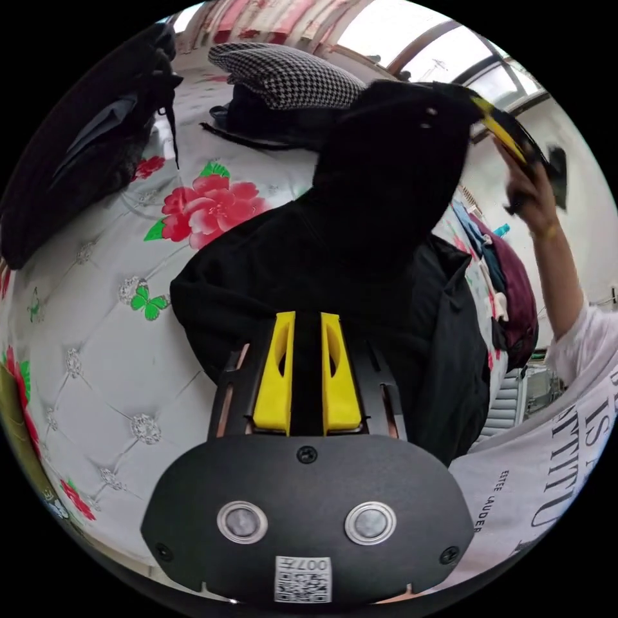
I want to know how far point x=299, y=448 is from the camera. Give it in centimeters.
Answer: Approximately 4.7 centimeters.
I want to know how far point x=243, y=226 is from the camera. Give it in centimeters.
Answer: Approximately 18.3 centimeters.
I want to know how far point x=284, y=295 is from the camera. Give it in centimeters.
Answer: Approximately 18.1 centimeters.
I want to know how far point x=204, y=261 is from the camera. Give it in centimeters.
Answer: Approximately 14.9 centimeters.
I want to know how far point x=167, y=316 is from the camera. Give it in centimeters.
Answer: Approximately 14.3 centimeters.
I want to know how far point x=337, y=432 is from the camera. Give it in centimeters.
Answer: Approximately 6.1 centimeters.
